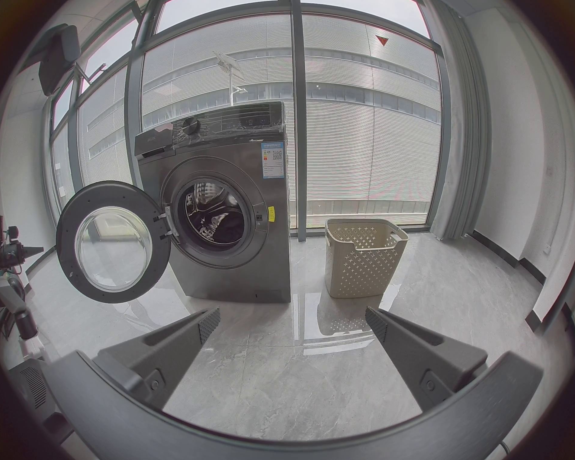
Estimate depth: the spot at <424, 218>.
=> approximately 55.9 in
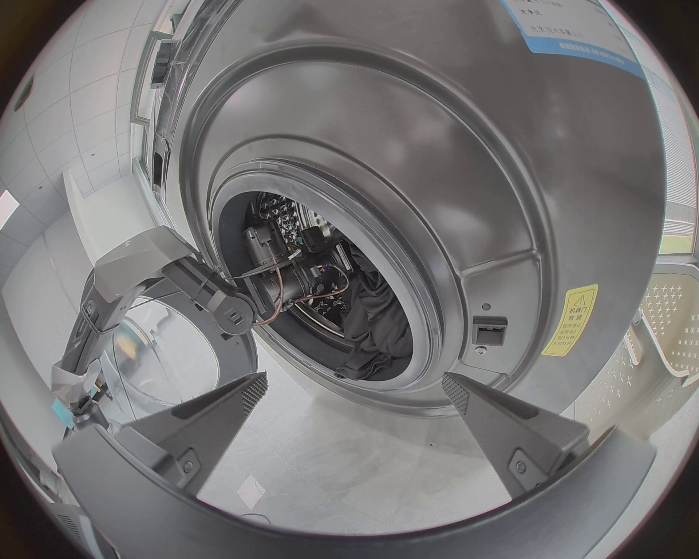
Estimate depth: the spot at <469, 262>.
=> approximately 3.5 in
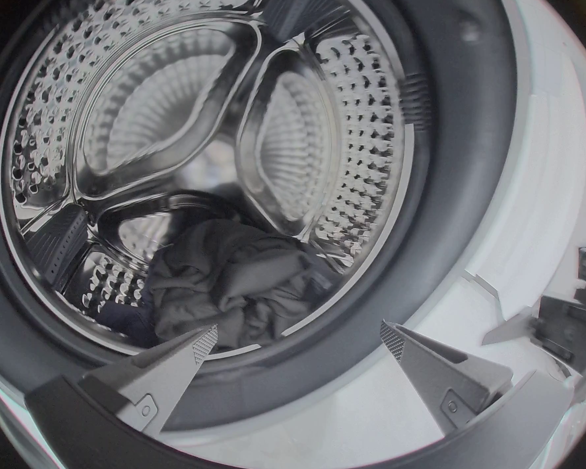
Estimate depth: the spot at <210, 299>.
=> approximately 7.1 in
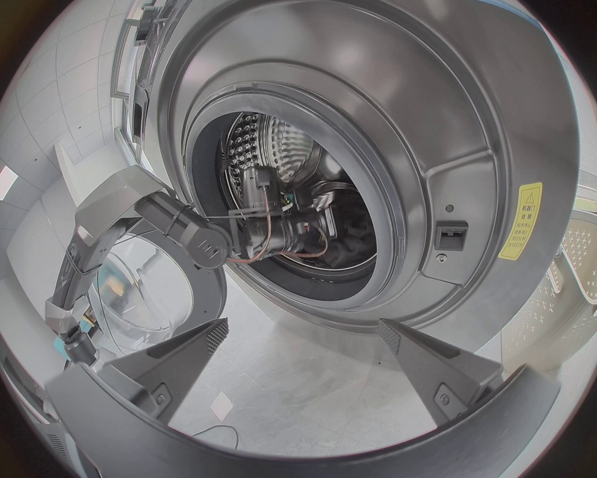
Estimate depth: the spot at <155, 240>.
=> approximately 10.5 in
